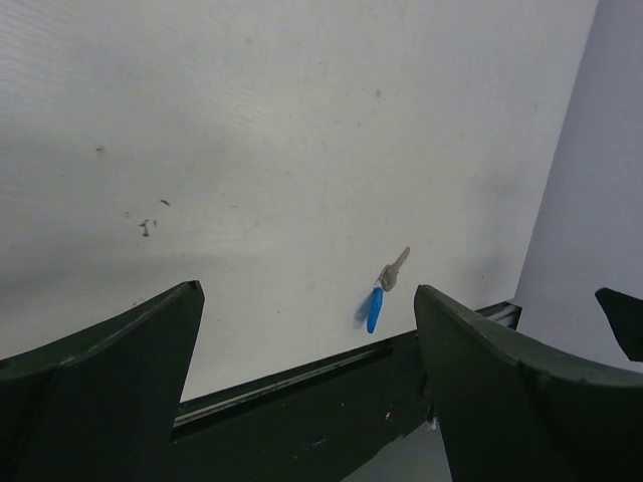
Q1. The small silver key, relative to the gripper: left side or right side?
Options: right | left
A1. right

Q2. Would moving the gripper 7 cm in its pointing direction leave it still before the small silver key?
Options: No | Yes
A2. Yes

